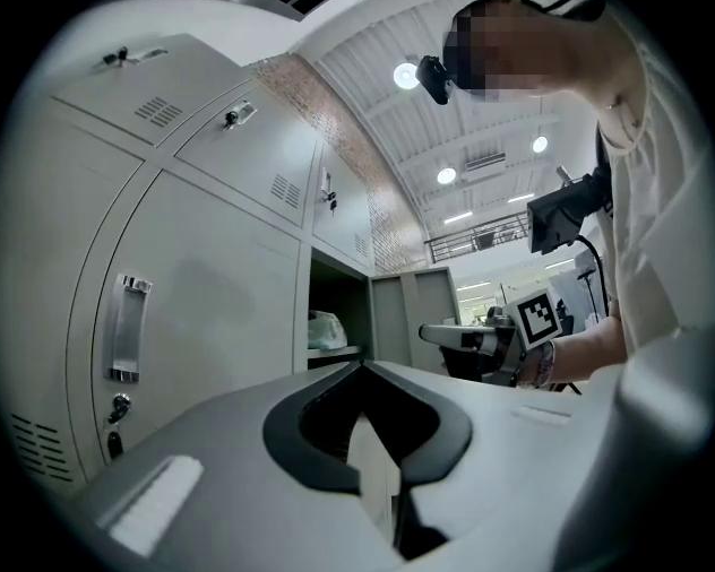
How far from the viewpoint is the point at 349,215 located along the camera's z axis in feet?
1.723

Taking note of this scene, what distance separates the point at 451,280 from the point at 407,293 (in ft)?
0.460

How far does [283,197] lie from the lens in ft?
1.006

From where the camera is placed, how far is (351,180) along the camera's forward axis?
610mm

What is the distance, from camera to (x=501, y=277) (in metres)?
3.800

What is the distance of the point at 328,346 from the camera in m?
0.371

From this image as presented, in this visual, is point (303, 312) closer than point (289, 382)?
No

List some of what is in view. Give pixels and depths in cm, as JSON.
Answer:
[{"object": "pale plastic bag", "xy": [326, 330], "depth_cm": 40.1}]

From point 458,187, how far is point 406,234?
3.453 metres

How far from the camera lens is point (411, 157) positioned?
12.965 ft

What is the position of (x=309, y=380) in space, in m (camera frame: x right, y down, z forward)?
(-0.026, 0.051, 0.083)

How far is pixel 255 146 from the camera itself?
256 mm

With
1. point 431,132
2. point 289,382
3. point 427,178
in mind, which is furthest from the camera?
point 427,178

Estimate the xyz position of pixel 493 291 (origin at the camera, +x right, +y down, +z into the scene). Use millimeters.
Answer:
(3736, 152, 3965)

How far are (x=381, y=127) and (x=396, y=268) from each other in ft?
11.958

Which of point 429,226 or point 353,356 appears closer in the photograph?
point 353,356

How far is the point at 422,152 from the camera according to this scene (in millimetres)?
3772
